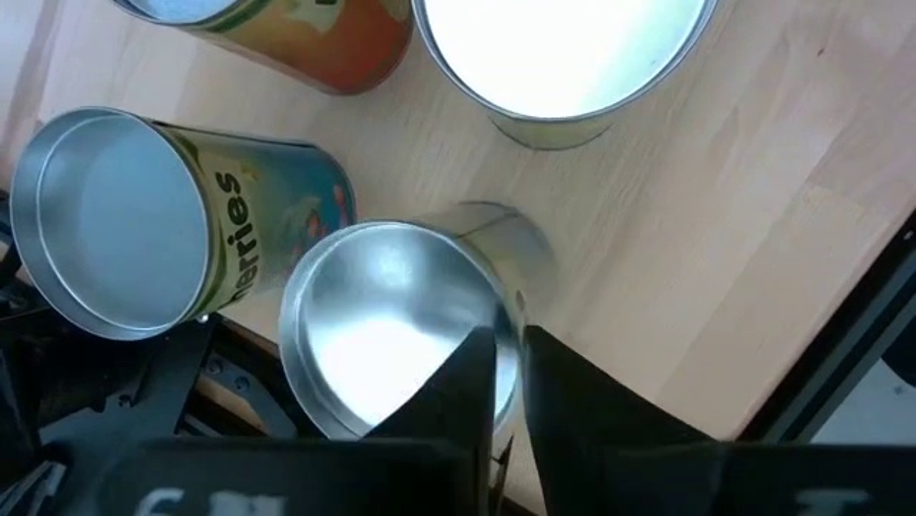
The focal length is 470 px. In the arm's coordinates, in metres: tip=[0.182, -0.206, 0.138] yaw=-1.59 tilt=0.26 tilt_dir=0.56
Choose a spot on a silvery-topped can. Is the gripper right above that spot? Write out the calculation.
Silvery-topped can: at (551, 59)
Going straight down, the gripper lands at: (520, 262)
Error right in the image ≈ 0.010 m
Error up in the image ≈ 0.065 m
Image right, in the arm's axes = (cos(yaw), sin(yaw)) = (cos(-1.59), sin(-1.59)) = (-0.019, -1.000)
Image up, in the arm's axes = (-sin(yaw), cos(yaw)) = (1.000, -0.019)
Move = error right × image right + error up × image up = 0.010 × (-0.019, -1.000) + 0.065 × (1.000, -0.019) = (0.065, -0.011) m
New position = tip + move = (0.182, -0.206) + (0.065, -0.011) = (0.247, -0.217) m
Length of the move = √(0.065² + (-0.011)²) = 0.066 m
Lined up (within 0.02 m)? 0.066 ≥ 0.02, so no
